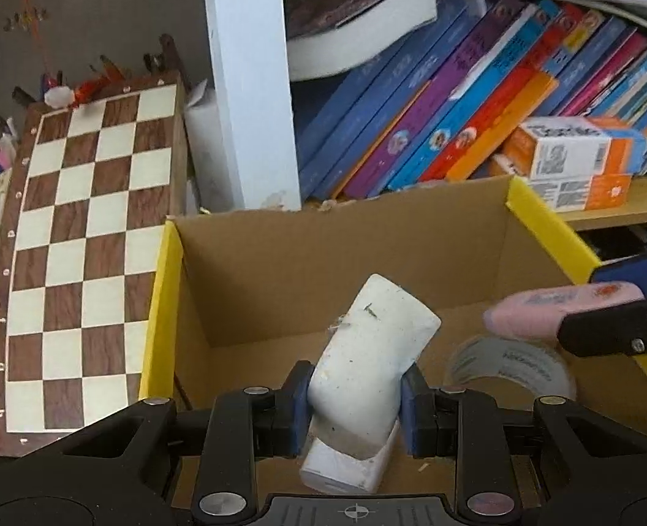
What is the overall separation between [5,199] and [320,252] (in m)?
0.25

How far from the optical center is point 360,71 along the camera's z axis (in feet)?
1.17

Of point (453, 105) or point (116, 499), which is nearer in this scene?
point (116, 499)

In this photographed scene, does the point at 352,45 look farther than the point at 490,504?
Yes

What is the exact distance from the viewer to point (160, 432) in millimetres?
83

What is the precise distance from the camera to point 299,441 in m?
0.10

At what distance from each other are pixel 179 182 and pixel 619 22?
0.44 meters

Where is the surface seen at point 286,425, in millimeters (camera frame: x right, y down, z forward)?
(-9, 37, 101)

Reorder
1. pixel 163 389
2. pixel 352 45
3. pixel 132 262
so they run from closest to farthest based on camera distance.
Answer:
1. pixel 163 389
2. pixel 132 262
3. pixel 352 45

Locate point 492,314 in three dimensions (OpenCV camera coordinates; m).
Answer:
(0.075, 0.023, 0.194)

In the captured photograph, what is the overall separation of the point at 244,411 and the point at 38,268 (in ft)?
0.83

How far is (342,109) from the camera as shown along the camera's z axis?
1.229 feet

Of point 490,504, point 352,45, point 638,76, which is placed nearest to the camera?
point 490,504

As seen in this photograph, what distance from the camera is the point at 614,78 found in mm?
368

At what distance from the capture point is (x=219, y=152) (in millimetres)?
369

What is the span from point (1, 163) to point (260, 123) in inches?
13.69

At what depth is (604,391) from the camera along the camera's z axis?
0.22m

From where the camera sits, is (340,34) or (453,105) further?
(453,105)

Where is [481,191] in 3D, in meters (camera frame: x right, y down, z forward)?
(0.108, -0.049, 0.298)

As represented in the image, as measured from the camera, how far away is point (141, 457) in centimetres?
7.2

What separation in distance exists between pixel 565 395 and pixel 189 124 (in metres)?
0.34

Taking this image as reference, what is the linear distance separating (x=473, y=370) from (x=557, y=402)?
21.3 cm

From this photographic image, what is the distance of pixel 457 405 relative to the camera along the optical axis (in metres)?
0.10
